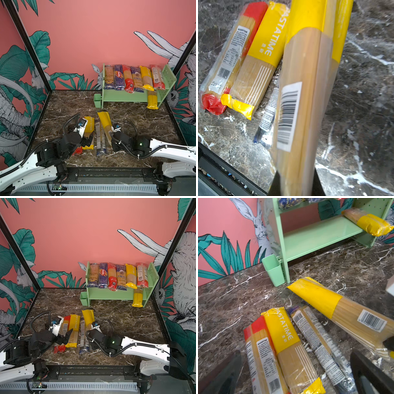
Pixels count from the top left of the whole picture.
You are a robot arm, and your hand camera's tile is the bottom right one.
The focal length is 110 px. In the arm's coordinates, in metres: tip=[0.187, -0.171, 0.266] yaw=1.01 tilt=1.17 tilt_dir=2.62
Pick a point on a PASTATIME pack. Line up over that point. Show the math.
PASTATIME pack: at (285, 333)
Going straight down, the gripper lands at: (302, 380)
Gap right in the picture ~ -0.047 m
Gap up in the picture ~ 0.107 m
Picture right, in the arm's axes = (cos(yaw), sin(yaw)) = (cos(1.01), sin(1.01)) = (0.532, 0.847)
Picture up, in the arm's axes = (-sin(yaw), cos(yaw)) = (-0.847, 0.532)
Move = gap right * picture right + gap up * picture up = -0.047 * (0.532, 0.847) + 0.107 * (-0.847, 0.532) = (-0.116, 0.017) m
Target = tip + move = (0.187, -0.171) + (-0.116, 0.017) = (0.071, -0.154) m
Length of the move = sqrt((-0.116)**2 + 0.017**2) = 0.117 m
Lined up to begin with (within 0.02 m)? 0.117 >= 0.02, so no
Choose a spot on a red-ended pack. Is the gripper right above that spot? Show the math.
Red-ended pack: at (258, 347)
Going straight down, the gripper lands at: (302, 380)
Gap right in the picture ~ -0.123 m
Gap up in the picture ~ 0.072 m
Picture right, in the arm's axes = (cos(yaw), sin(yaw)) = (cos(1.01), sin(1.01)) = (0.532, 0.847)
Picture up, in the arm's axes = (-sin(yaw), cos(yaw)) = (-0.847, 0.532)
Move = gap right * picture right + gap up * picture up = -0.123 * (0.532, 0.847) + 0.072 * (-0.847, 0.532) = (-0.126, -0.066) m
Target = tip + move = (0.187, -0.171) + (-0.126, -0.066) = (0.061, -0.237) m
Length of the move = sqrt((-0.126)**2 + (-0.066)**2) = 0.142 m
Lined up (within 0.02 m)? 0.142 >= 0.02, so no
